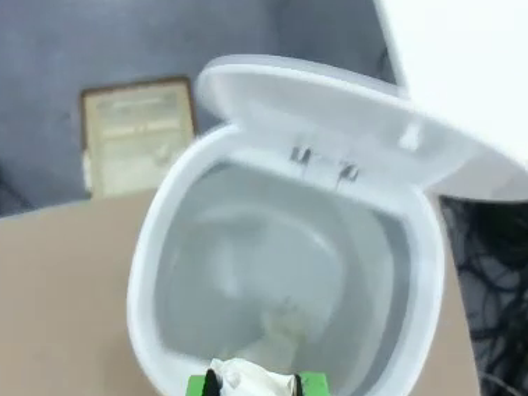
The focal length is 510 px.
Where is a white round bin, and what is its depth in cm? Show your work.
Pixel: (291, 243)
Edge pixels: (155, 197), (439, 304)
Span in the image = sqrt((439 - 155)^2 + (304 - 197)^2) = 303 px
Physical span: about 13.3 cm
Distance from the camera = focal length * physical span / span in the image = 510 * 13.3 / 303 = 22.4 cm
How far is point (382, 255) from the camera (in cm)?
24.1
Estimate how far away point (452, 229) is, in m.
1.33
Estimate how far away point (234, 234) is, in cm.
23.5
